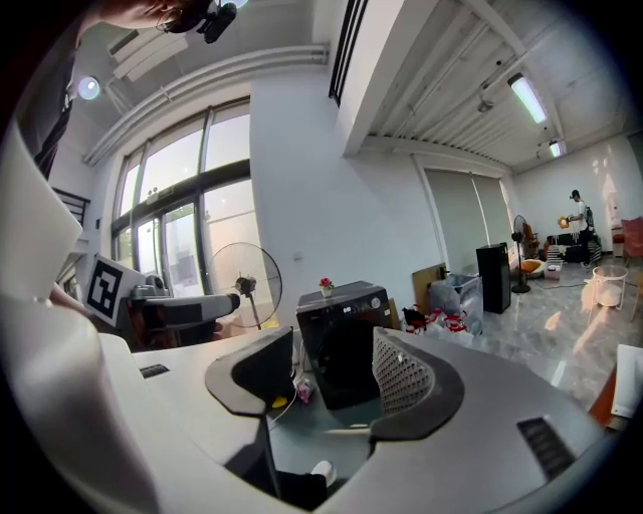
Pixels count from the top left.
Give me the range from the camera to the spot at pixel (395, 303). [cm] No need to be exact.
178 centimeters
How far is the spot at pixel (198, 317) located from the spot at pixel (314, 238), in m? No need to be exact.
1.57 meters
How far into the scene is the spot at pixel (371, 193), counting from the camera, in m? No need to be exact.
1.80 meters
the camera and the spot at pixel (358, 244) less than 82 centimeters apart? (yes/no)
No
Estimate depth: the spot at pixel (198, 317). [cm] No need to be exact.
13 centimeters
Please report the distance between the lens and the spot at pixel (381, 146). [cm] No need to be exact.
174 centimeters
